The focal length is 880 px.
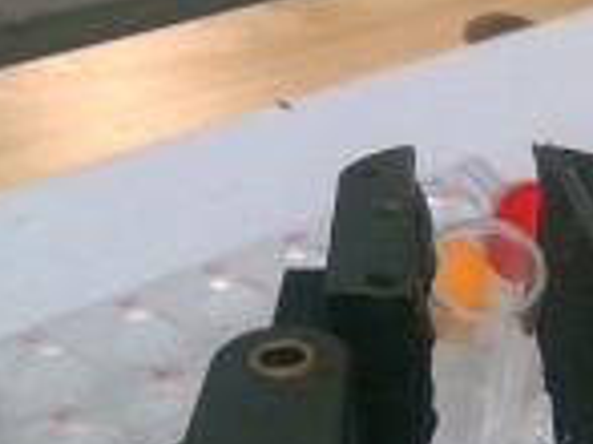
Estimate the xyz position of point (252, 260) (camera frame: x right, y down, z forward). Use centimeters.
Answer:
(-1.1, 1.0, 24.2)

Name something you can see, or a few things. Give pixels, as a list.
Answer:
- uncapped clear tube (469, 433)

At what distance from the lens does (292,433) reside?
0.065 m

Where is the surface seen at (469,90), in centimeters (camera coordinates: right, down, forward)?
(8.3, -6.2, 40.8)

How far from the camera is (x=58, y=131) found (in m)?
0.409

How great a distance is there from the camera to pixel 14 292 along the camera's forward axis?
0.321 m

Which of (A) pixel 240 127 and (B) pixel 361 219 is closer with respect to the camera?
(B) pixel 361 219

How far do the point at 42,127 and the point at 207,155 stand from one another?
90 millimetres

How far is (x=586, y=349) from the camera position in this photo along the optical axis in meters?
0.085

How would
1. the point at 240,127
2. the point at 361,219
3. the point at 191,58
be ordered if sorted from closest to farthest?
the point at 361,219
the point at 240,127
the point at 191,58

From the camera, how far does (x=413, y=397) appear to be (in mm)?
82

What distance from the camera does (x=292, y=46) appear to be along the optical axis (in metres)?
0.462

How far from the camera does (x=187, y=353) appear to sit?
8.73 inches

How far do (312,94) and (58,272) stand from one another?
141mm

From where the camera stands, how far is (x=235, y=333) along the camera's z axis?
22.7 centimetres

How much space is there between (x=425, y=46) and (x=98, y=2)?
4.270ft

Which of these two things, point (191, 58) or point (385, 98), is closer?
point (385, 98)

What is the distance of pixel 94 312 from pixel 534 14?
13.89 inches
